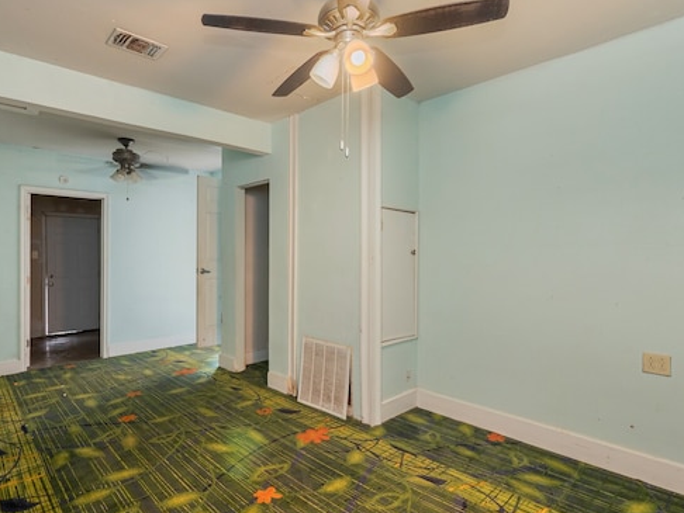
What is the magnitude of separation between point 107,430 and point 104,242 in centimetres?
282

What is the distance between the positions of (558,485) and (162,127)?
11.8 ft

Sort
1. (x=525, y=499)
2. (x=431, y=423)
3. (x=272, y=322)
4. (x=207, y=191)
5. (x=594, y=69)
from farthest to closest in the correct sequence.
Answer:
(x=207, y=191), (x=272, y=322), (x=431, y=423), (x=594, y=69), (x=525, y=499)

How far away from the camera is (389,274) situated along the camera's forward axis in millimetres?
3119

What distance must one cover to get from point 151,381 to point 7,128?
286 centimetres

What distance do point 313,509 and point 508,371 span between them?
67.3 inches

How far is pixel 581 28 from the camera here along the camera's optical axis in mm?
2361

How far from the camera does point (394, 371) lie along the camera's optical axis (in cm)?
317

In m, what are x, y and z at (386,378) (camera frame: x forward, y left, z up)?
(3.09, -0.33, -0.96)

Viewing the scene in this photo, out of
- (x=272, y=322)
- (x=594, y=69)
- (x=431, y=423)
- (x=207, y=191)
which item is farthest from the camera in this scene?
(x=207, y=191)

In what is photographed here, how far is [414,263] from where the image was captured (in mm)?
3381

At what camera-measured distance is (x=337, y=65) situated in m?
1.83

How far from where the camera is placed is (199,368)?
170 inches

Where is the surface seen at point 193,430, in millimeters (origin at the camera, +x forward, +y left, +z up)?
(2790, 1114, -1299)

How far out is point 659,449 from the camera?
2398 millimetres

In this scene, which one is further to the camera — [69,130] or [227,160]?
[227,160]

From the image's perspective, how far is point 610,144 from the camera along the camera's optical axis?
256cm

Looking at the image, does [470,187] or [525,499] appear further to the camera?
[470,187]

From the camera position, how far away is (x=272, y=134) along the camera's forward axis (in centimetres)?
382

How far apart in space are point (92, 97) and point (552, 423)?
3927 mm

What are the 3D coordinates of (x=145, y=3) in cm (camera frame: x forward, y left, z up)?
(192, 102, 131)

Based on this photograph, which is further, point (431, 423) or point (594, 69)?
point (431, 423)

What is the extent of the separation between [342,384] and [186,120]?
255cm
